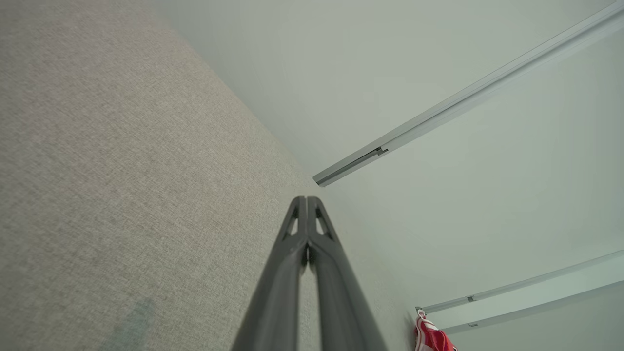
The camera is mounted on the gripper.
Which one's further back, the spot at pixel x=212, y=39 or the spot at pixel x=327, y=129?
the spot at pixel x=327, y=129

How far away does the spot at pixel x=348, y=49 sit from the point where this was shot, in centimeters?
about 61.5 centimetres

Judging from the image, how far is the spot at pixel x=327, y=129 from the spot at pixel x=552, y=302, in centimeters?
about 133.8 centimetres

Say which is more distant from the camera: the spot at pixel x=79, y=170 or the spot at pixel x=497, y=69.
the spot at pixel x=497, y=69

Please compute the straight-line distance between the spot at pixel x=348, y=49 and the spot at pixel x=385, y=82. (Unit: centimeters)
about 13.7 centimetres

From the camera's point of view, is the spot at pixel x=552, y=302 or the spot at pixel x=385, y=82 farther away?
the spot at pixel x=552, y=302

